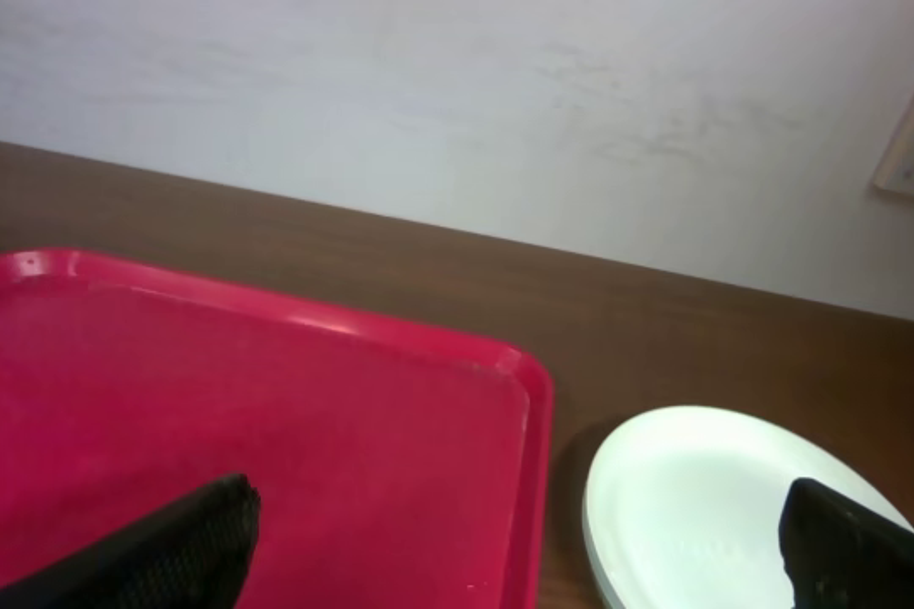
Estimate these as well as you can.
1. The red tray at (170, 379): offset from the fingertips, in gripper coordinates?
left by 21.6 centimeters, then down by 11.3 centimeters, then forward by 21.4 centimeters
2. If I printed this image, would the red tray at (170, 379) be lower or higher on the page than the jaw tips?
higher
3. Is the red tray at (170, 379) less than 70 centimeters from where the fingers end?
yep
